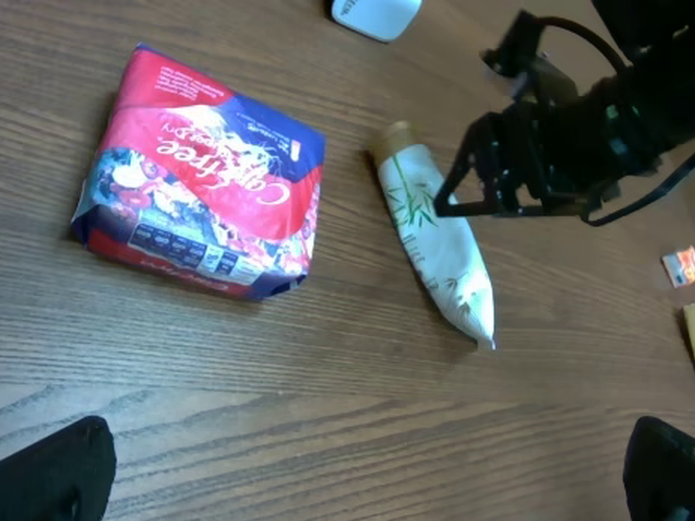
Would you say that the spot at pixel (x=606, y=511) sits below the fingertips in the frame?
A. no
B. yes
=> B
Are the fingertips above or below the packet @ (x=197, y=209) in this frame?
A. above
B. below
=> B
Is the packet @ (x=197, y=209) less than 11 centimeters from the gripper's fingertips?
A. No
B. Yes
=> A
